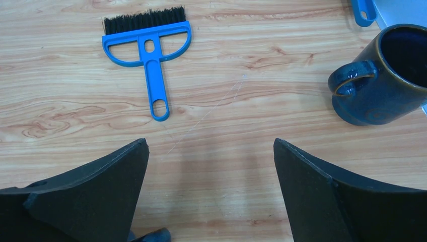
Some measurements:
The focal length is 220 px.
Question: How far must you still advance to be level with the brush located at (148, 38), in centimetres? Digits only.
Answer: 16.2

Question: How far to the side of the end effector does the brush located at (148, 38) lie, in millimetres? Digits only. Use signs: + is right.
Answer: -71

